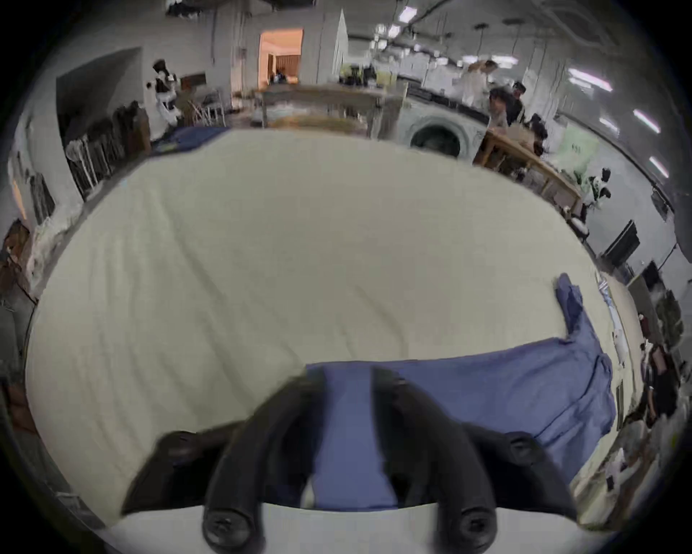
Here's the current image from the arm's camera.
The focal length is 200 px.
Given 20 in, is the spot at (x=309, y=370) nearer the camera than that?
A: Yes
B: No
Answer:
A: Yes
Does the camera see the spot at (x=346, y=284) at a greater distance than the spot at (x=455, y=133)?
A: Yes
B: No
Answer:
B: No
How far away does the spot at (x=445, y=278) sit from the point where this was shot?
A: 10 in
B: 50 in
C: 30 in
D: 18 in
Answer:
A: 10 in
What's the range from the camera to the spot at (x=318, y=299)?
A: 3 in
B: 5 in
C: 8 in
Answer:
C: 8 in
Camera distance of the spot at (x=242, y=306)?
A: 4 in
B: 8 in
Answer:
B: 8 in
